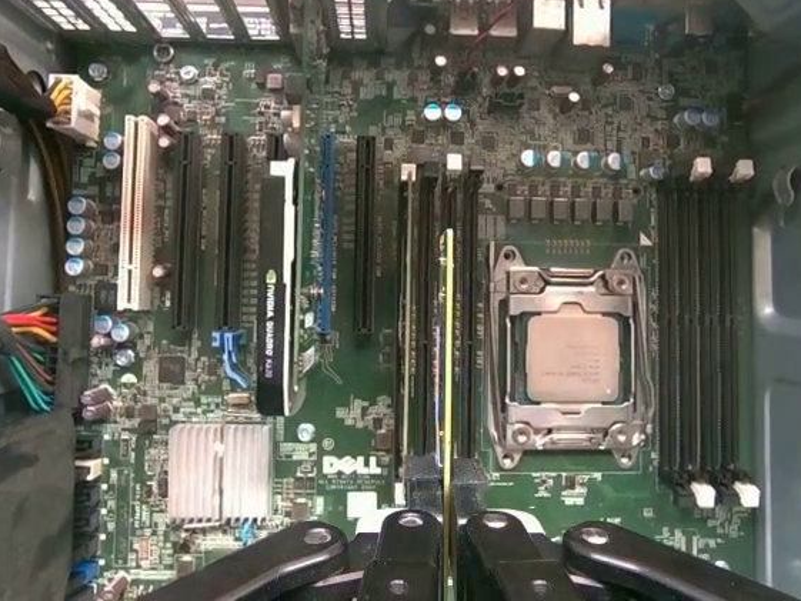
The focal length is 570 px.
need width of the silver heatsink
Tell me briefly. Looks like 1.7 inches.
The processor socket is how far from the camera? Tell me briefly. Depth: 10.2 inches.
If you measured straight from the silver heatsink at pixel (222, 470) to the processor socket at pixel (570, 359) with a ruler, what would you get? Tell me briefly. I'd say 6.4 inches.
